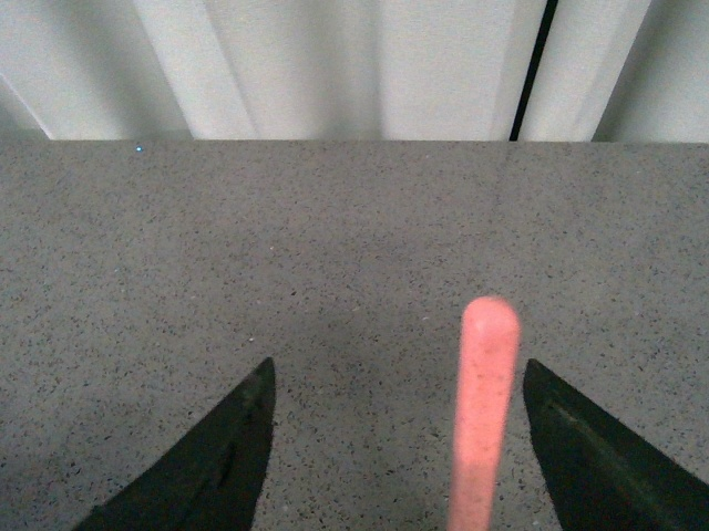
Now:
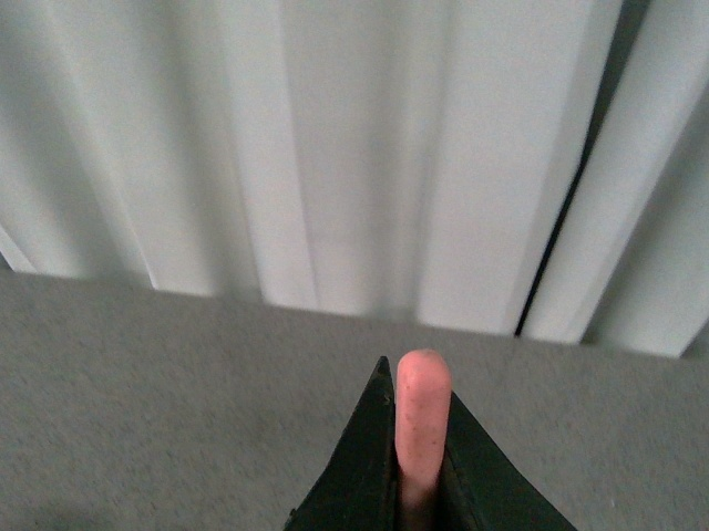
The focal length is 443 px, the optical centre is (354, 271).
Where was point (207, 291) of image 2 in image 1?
[118, 134]
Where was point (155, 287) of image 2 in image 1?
[51, 137]
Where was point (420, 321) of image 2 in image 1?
[387, 136]
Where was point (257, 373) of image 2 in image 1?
[182, 217]
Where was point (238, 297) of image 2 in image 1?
[159, 137]
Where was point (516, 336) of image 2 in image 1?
[511, 141]
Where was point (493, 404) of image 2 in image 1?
[483, 219]
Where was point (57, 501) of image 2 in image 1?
out of view
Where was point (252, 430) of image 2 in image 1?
[176, 281]
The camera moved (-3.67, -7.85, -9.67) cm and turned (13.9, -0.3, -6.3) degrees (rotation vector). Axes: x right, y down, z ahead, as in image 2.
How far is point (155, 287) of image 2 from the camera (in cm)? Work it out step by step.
Match in image 1: (51, 137)
Lens distortion: small
With the camera's turn undone = (51, 137) rotated by (-13.9, 0.3, 6.3) degrees = (79, 218)
Parallax in x = 79 - 155 = -76 px
Pixels from centre = 79 - 354 = -275 px
Depth = (focal length * move right - pixels from centre * move ahead) / parallax = (443 * (-3.67) - (-275) * (-9.67)) / (-76) = (-1625.81 - 2659.25) / (-76) = -4285.06 / (-76) = 56.4 cm
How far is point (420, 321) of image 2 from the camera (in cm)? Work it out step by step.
Match in image 1: (387, 136)
Lens distortion: small
With the camera's turn undone = (387, 136) rotated by (-13.9, 0.3, 6.3) degrees = (396, 251)
Parallax in y = 251 - 321 = -70 px
Pixels from centre = 251 - 271 = -20 px
Depth = (focal length * move down - pixels from centre * move ahead) / parallax = (443 * (-7.85) - (-20) * (-9.67)) / (-70) = (-3477.55 - 193.4) / (-70) = -3670.95 / (-70) = 52.4 cm
